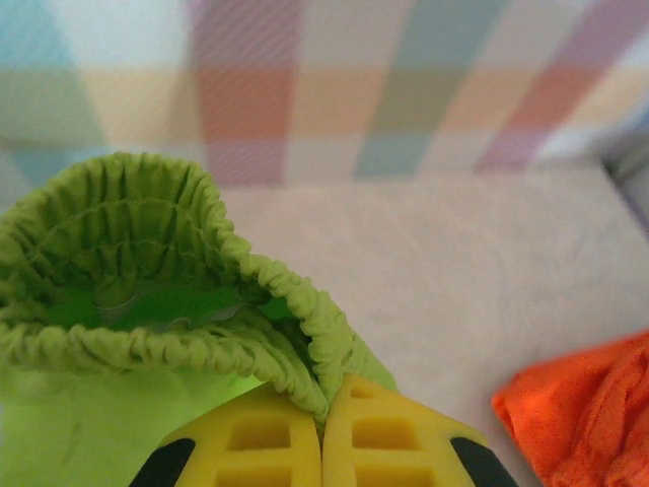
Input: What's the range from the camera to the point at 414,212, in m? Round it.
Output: 0.50 metres
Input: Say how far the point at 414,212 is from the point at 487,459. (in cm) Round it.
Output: 46 centimetres
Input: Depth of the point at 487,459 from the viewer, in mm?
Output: 57 millimetres
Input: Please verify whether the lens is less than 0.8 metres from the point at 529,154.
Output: yes
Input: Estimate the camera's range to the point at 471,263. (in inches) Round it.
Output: 19 inches
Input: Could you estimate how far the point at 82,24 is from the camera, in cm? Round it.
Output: 28 centimetres
